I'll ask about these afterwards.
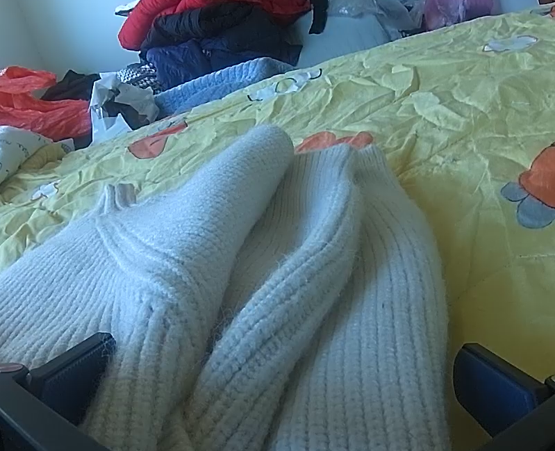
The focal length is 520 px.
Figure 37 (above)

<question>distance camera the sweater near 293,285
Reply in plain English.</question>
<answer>About 15.4 cm.</answer>
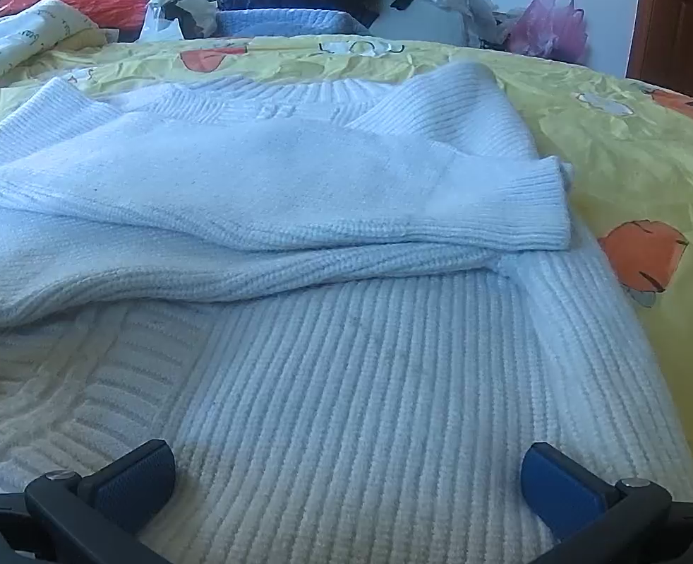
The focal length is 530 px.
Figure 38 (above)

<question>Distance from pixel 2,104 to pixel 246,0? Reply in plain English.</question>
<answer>Estimated: 121.7 cm.</answer>
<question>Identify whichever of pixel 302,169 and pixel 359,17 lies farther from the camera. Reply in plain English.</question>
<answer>Pixel 359,17 is deeper.</answer>
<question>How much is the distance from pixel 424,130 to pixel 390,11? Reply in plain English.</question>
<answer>158.1 cm</answer>
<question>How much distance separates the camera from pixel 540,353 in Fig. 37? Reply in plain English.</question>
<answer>I'd estimate 15.2 cm.</answer>
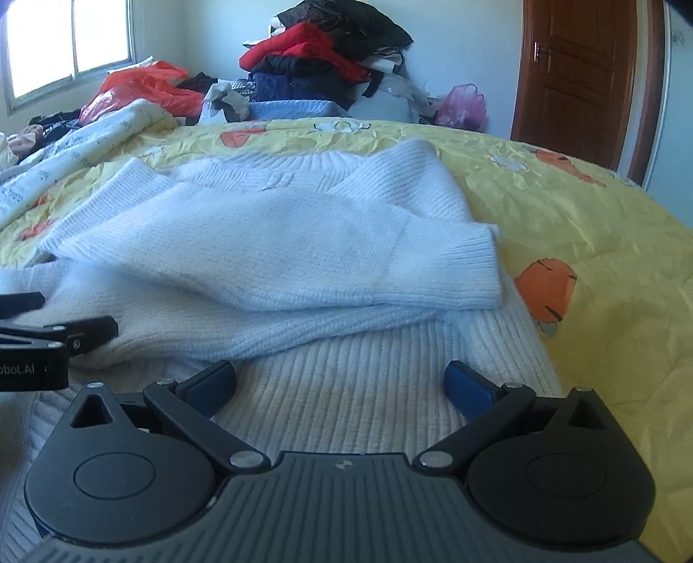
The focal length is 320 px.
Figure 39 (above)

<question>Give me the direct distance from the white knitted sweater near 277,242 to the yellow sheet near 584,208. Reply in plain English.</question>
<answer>Best guess: 35.1 cm.</answer>
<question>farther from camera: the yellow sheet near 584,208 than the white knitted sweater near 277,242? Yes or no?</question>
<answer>yes</answer>
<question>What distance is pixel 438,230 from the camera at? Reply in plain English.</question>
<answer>Close to 19.7 cm.</answer>
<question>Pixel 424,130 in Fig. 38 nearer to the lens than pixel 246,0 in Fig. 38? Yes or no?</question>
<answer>yes</answer>
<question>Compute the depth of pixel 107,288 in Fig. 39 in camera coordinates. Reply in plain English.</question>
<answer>Pixel 107,288 in Fig. 39 sits about 17.4 cm away.</answer>
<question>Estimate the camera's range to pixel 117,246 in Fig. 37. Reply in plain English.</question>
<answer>Maybe 19.2 cm.</answer>
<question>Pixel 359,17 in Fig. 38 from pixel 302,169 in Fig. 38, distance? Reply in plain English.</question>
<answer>They're about 155.0 cm apart.</answer>
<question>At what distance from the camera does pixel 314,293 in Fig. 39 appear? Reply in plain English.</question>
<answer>About 15.6 cm.</answer>
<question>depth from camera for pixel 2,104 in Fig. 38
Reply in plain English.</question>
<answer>About 43.2 cm from the camera.</answer>
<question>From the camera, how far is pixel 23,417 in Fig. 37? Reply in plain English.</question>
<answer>Roughly 7.2 cm from the viewpoint.</answer>
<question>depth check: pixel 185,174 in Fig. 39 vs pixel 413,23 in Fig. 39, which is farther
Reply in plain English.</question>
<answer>Pixel 413,23 in Fig. 39 is the farther one.</answer>
